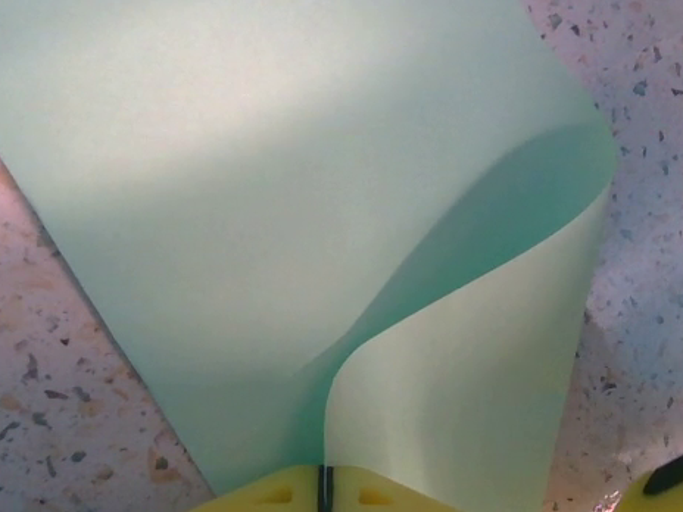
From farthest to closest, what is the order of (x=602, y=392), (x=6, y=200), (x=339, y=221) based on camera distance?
1. (x=602, y=392)
2. (x=339, y=221)
3. (x=6, y=200)

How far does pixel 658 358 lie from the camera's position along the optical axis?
129mm

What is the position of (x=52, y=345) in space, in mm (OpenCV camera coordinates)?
(-41, 13, 79)

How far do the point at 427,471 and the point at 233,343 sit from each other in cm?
4.3

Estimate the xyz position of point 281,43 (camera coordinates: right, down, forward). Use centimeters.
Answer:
(-1.0, -3.5, 9.5)

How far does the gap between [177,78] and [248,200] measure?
0.021 metres

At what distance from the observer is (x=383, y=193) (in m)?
0.102

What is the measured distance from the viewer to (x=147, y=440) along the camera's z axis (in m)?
0.083

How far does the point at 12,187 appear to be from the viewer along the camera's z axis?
0.078 metres

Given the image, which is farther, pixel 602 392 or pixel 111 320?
pixel 602 392

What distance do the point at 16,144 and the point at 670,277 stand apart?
132mm

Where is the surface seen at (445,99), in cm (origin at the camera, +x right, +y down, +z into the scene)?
(1.9, -2.9, 10.9)

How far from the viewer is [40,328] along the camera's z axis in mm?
78

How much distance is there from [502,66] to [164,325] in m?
0.080

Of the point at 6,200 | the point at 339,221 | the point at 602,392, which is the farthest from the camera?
the point at 602,392

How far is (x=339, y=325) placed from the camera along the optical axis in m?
0.097

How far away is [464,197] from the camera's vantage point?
0.109 m

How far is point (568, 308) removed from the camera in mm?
118

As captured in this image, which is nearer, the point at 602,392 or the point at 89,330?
the point at 89,330

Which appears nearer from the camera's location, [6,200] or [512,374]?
[6,200]

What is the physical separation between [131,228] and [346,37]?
4.9 cm

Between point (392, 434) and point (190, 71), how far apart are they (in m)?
0.068

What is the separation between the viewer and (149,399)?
0.084 meters
